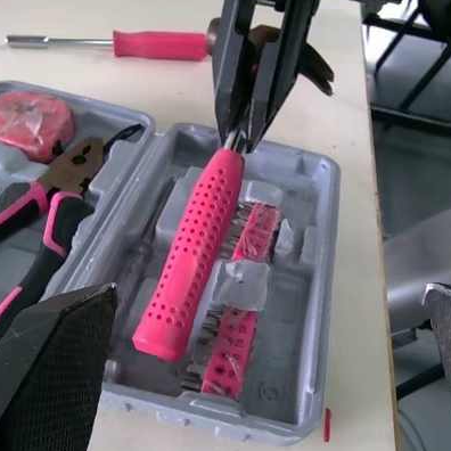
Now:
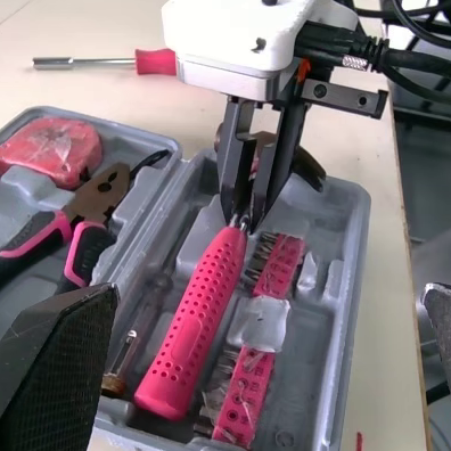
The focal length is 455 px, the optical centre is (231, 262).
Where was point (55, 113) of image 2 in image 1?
[22, 87]
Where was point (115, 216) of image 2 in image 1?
[92, 188]
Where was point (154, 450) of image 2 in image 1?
[145, 404]
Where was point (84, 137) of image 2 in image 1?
[55, 111]
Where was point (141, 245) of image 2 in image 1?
[120, 213]
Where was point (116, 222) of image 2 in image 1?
[93, 193]
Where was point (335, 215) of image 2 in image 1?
[307, 187]
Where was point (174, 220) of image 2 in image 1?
[152, 190]
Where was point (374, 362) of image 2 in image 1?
[349, 321]
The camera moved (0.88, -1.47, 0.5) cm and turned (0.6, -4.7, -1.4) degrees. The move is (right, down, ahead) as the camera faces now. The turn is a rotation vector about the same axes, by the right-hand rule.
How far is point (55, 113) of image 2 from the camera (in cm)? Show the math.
Same point in image 1: (22, 87)
Lens distortion: small
With the camera's turn undone = (22, 87) rotated by (-0.6, 4.7, 1.4) degrees = (70, 94)
Parallax in y = 94 - 113 = -19 px
Pixels from centre = 94 - 262 = -168 px
Depth = (focal length * move down - pixels from centre * move ahead) / parallax = (455 * (-1.47) - (-168) * 0.5) / (-19) = (-668.85 - (-84)) / (-19) = -584.85 / (-19) = 30.8 cm
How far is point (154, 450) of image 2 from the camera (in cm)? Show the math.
Same point in image 1: (145, 404)
Lens distortion: small
With the camera's turn undone = (145, 404) rotated by (-0.6, 4.7, 1.4) degrees = (179, 406)
Parallax in y = 406 - 450 = -44 px
Pixels from centre = 406 - 262 = 144 px
Depth = (focal length * move down - pixels from centre * move ahead) / parallax = (455 * (-1.47) - 144 * 0.5) / (-44) = (-668.85 - 72) / (-44) = -740.85 / (-44) = 16.8 cm
